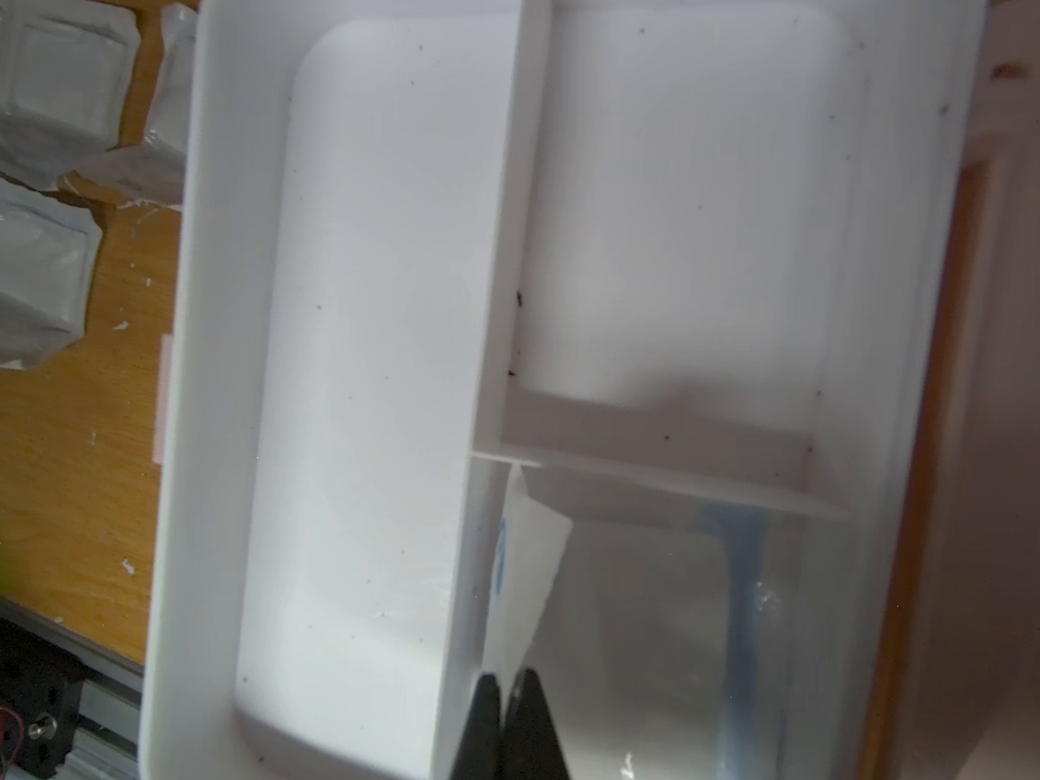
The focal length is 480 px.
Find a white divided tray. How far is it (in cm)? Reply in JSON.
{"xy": [568, 234], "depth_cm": 11.5}
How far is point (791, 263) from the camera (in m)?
0.104
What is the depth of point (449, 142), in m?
0.120
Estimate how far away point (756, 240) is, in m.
0.106
